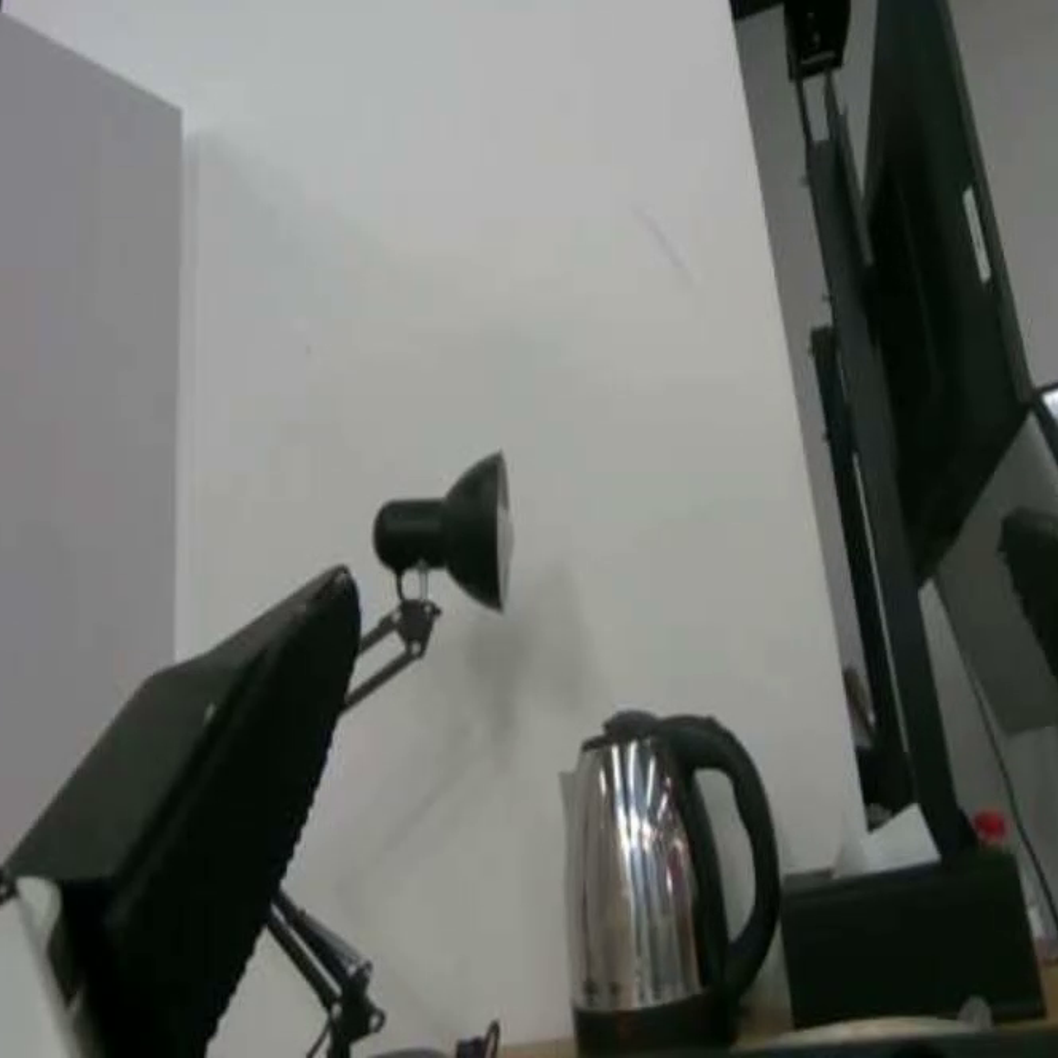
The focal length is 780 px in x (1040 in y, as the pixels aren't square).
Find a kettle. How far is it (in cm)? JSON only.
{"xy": [657, 967], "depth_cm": 69.5}
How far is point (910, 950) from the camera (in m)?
0.70
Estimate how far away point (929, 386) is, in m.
0.97
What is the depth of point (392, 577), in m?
0.97
